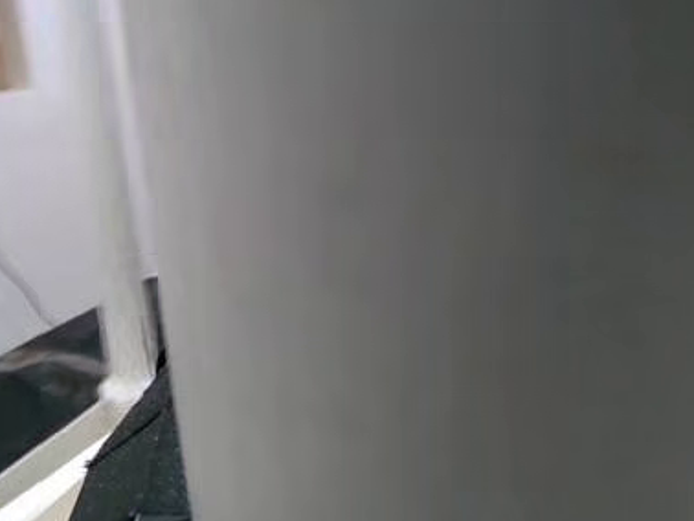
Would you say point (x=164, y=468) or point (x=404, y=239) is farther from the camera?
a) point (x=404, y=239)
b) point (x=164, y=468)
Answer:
b)
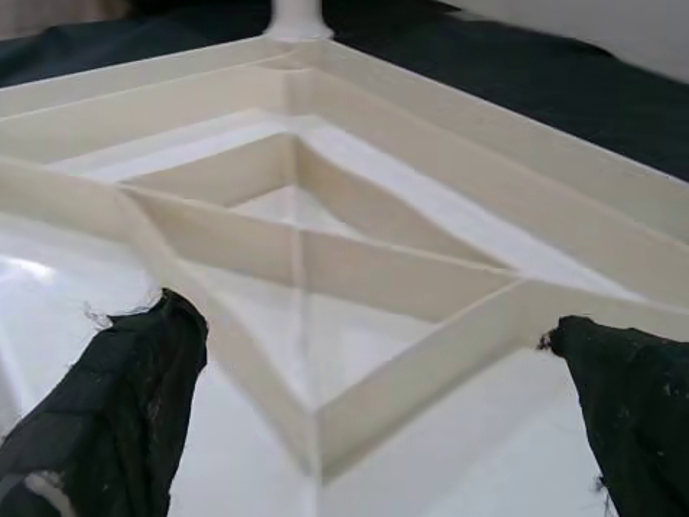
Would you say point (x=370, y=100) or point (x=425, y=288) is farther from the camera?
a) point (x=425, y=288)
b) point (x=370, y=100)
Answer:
b)
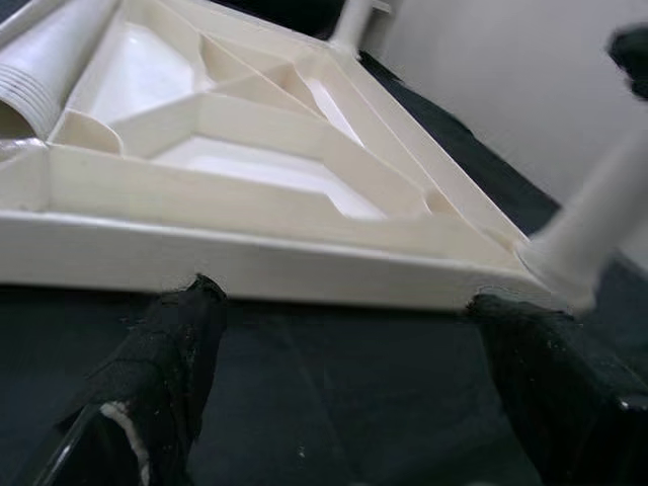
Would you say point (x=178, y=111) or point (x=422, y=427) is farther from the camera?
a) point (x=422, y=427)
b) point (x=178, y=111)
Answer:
b)
